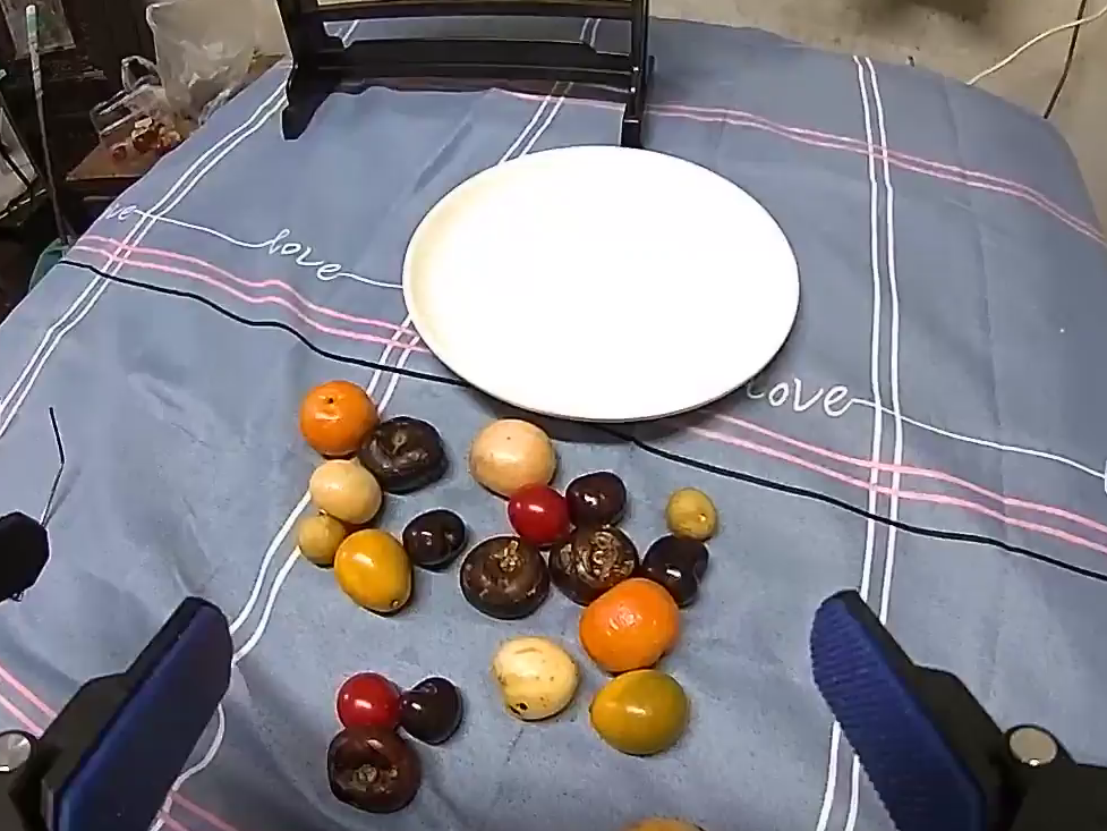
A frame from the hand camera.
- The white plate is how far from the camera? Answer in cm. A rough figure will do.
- approximately 47 cm
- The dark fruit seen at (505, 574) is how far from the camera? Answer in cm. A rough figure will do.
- approximately 34 cm
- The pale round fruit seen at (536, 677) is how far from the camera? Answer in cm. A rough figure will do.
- approximately 29 cm
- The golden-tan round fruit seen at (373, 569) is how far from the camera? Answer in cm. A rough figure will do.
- approximately 33 cm
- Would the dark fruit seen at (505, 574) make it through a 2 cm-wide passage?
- no
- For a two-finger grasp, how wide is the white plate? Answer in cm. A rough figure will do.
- approximately 26 cm
